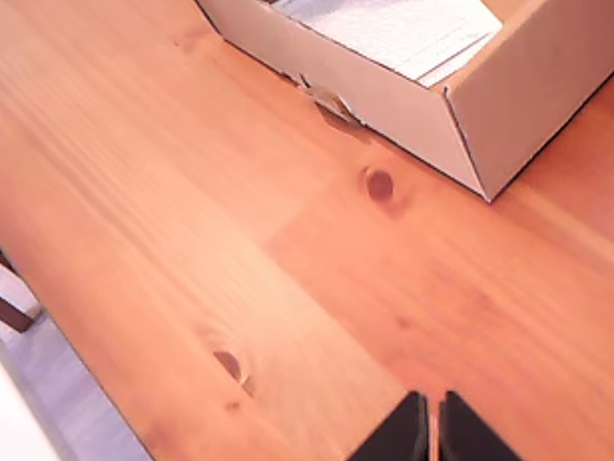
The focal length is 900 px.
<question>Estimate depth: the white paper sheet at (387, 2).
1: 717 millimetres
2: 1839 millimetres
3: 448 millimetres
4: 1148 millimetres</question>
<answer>3</answer>
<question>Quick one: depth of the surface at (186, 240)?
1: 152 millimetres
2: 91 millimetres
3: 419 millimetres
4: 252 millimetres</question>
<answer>3</answer>
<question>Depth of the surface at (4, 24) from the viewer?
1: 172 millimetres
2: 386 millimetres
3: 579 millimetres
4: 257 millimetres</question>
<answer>3</answer>
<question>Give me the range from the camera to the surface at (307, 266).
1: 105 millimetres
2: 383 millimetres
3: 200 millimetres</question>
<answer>2</answer>
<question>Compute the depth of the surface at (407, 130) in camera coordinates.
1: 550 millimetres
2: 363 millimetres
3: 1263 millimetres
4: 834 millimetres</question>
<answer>2</answer>
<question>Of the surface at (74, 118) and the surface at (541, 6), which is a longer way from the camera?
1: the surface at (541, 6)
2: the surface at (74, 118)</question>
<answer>2</answer>
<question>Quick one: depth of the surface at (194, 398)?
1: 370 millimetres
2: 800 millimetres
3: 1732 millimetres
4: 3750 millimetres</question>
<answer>1</answer>
